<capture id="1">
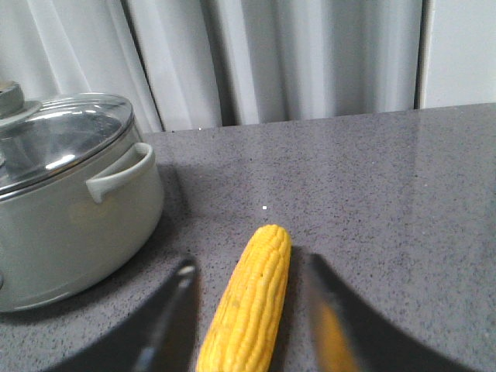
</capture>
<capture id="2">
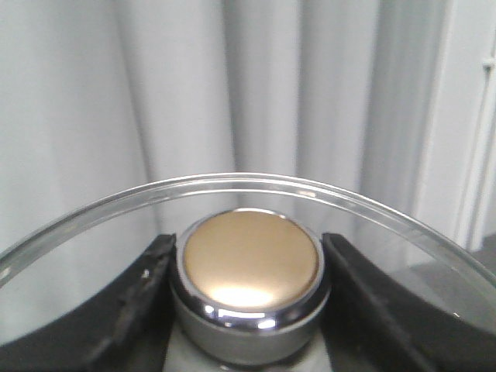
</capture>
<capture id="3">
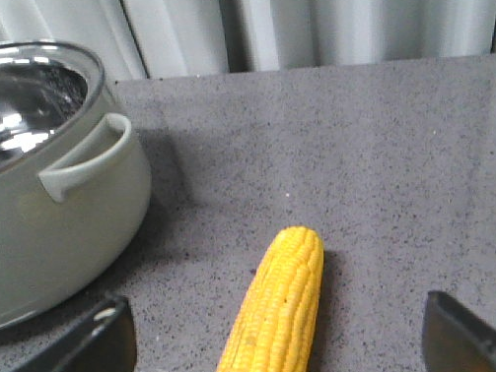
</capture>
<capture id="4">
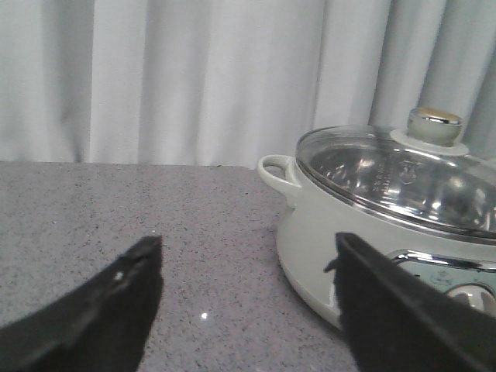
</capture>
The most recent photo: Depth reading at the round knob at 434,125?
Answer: 0.381 meters
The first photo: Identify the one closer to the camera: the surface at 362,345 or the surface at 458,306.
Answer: the surface at 362,345
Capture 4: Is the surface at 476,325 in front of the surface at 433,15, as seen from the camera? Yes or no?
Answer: yes
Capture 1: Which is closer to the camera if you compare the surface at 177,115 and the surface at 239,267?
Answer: the surface at 239,267
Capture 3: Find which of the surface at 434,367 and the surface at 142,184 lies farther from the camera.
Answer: the surface at 142,184
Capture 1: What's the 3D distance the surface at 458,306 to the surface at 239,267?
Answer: 0.182 meters
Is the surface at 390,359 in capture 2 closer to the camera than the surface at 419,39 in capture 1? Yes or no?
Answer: yes
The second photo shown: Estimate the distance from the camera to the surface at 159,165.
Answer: 0.444 meters
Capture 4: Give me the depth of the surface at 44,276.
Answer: 0.387 meters
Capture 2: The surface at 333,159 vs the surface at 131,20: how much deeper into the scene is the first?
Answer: 0.197 meters
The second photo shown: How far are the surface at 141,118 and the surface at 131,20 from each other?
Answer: 0.098 meters
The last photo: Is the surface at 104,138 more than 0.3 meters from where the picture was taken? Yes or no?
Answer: yes
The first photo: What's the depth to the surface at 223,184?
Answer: 0.525 meters
